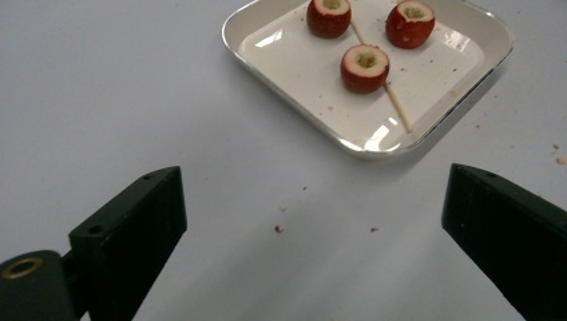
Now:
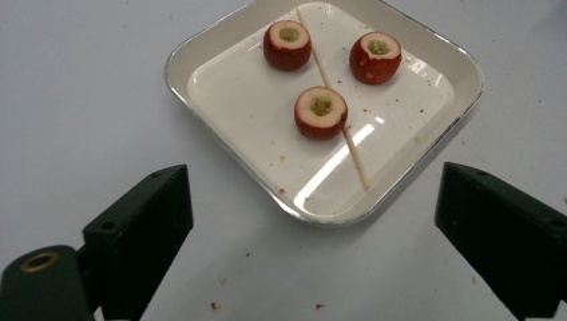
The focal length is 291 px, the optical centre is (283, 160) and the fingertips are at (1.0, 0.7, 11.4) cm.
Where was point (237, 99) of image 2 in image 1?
[285, 61]
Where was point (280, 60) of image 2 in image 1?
[323, 27]
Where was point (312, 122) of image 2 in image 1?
[359, 72]
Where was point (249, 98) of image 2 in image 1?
[296, 60]
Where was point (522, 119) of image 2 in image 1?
[551, 76]
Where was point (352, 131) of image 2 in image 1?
[392, 86]
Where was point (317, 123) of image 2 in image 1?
[364, 74]
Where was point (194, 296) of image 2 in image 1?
[259, 222]
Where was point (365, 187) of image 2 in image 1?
[408, 131]
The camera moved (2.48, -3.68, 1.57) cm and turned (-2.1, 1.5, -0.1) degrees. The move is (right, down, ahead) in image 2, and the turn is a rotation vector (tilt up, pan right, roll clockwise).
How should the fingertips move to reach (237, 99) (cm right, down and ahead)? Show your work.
In image 1: (285, 61)
Lens distortion: small
Corrected for the turn = (285, 61) rotated by (2.1, -1.5, 0.1) degrees = (278, 49)
Parallax in y = 49 - 99 = -50 px
Pixels from centre = 49 - 160 = -111 px
Depth = (focal length · move down - pixels from centre · move ahead) / parallax = (291 · (-3.68) - (-111) · 1.57) / (-50) = (-1070.88 - (-174.27)) / (-50) = -896.61 / (-50) = 17.9 cm
Right of the camera = (x - centre x) · depth / focal length = (237 - 283) · 17.9 / 291 = -2.8 cm
Down from the camera = (y - centre y) · depth / focal length = (99 - 160) · 17.9 / 291 = -3.8 cm
Offset = (right, down, depth) - fingertips = (-2.8, -3.8, 17.9) - (1.0, 0.7, 11.4) = (-3.8, -4.5, 6.5) cm
Between the fingers? no
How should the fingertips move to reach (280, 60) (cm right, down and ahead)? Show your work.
In image 1: (323, 27)
Lens distortion: small
Corrected for the turn = (323, 27) rotated by (2.1, -1.5, 0.1) degrees = (316, 14)
Parallax in y = 14 - 60 = -46 px
Pixels from centre = 14 - 160 = -146 px
Depth = (focal length · move down - pixels from centre · move ahead) / parallax = (291 · (-3.68) - (-146) · 1.57) / (-46) = (-1070.88 - (-229.22)) / (-46) = -841.66 / (-46) = 18.3 cm
Right of the camera = (x - centre x) · depth / focal length = (280 - 283) · 18.3 / 291 = -0.2 cm
Down from the camera = (y - centre y) · depth / focal length = (60 - 160) · 18.3 / 291 = -6.3 cm
Offset = (right, down, depth) - fingertips = (-0.2, -6.3, 18.3) - (1.0, 0.7, 11.4) = (-1.2, -7.0, 6.9) cm
Between the fingers? no
